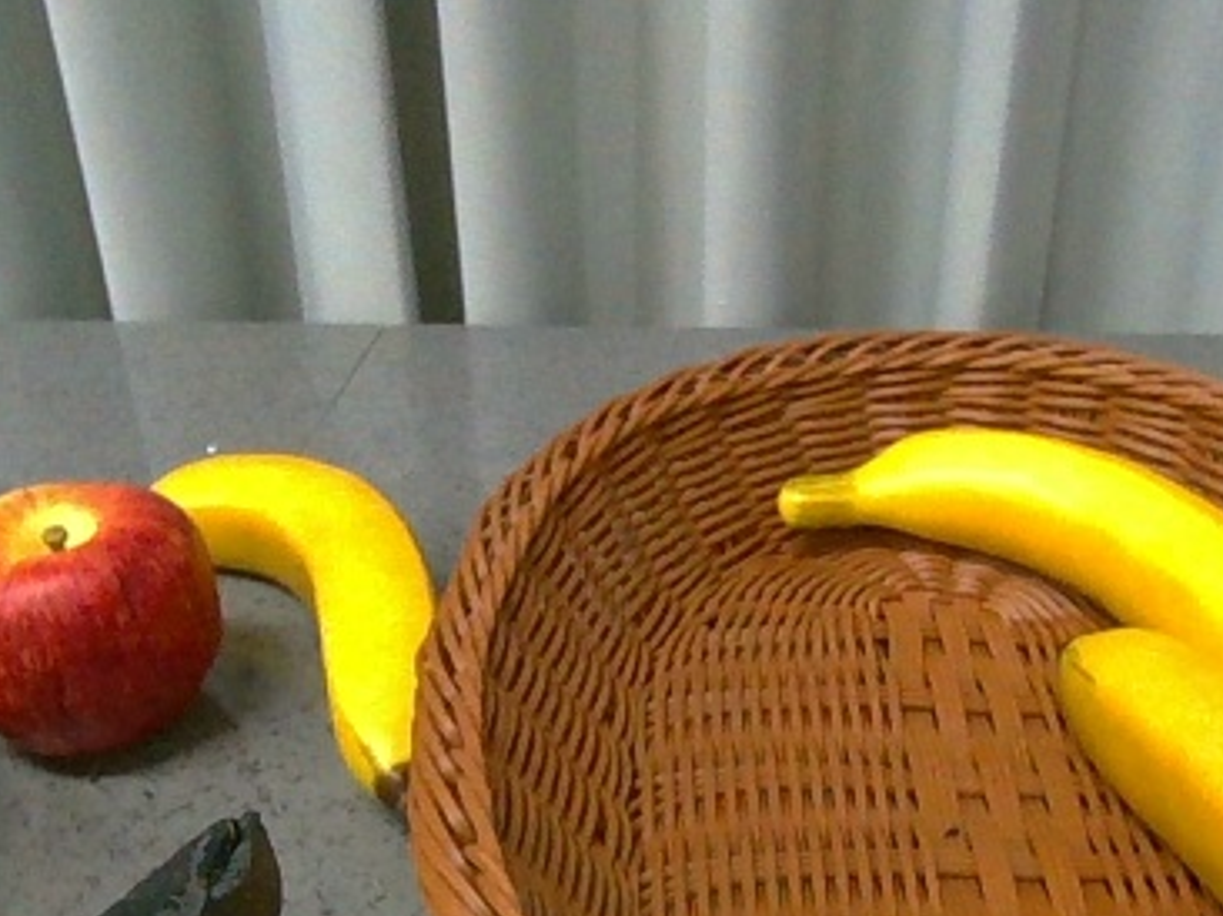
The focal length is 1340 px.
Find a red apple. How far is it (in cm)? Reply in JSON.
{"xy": [68, 593], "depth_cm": 33.1}
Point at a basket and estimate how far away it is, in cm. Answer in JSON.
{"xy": [793, 904], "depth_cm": 29.7}
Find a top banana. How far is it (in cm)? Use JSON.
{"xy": [1060, 509], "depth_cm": 38.9}
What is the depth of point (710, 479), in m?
0.42
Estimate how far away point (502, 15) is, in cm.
58.2
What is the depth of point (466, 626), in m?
0.30
